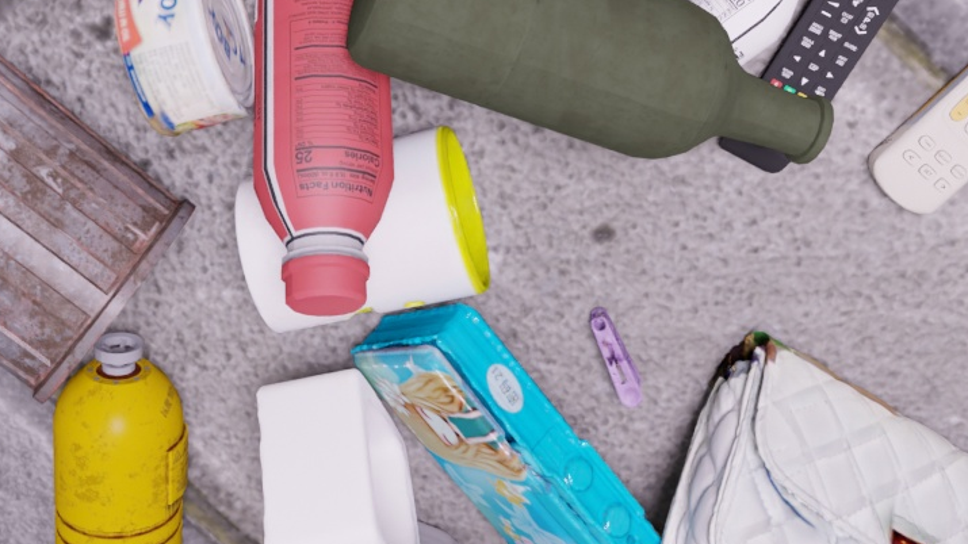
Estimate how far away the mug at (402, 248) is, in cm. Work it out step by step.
Edges: (240, 264), (478, 204)
Real size ≈ 12.0 cm
Size in the image = sqrt((478 - 240)^2 + (264 - 204)^2) = 245 px
Focal length ≈ 1240 px
Distance from the camera = focal length * real size / size in the image = 1240 * 12.0 / 245 = 60.7 cm
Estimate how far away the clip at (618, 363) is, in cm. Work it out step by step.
Edges: (595, 307), (636, 406)
Real size ≈ 5.5 cm
Size in the image = sqrt((636 - 595)^2 + (406 - 307)^2) = 107 px
Distance from the camera = focal length * real size / size in the image = 1240 * 5.5 / 107 = 63.7 cm
